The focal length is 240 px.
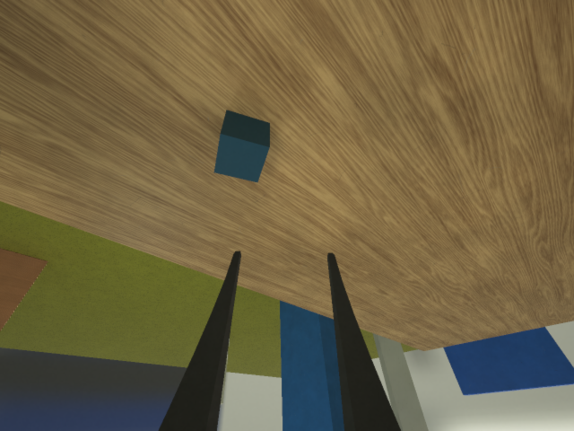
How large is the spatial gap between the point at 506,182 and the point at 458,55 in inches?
6.08

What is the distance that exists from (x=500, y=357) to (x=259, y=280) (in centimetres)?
182.8

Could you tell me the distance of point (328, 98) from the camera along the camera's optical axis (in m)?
0.17

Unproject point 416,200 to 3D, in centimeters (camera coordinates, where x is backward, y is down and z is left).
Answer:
(-25.5, -1.5, -13.6)

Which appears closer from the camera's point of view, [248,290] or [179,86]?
[179,86]

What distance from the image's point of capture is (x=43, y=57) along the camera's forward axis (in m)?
0.15

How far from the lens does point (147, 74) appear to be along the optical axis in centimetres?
15.6

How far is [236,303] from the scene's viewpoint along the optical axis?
2.17m

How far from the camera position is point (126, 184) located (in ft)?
0.73

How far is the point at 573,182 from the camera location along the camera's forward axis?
245 mm

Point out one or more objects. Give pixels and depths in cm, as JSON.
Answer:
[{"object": "cube", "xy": [242, 146], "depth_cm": 16.1}]

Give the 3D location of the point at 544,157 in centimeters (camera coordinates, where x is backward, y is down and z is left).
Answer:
(-22.0, -5.2, -23.2)

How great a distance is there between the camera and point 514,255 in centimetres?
35.1

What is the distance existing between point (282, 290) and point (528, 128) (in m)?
0.35

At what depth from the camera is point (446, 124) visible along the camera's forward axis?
19.1cm

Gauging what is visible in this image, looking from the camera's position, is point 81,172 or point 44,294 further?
point 44,294

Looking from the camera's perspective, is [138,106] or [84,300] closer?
[138,106]

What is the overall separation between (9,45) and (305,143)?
189 mm
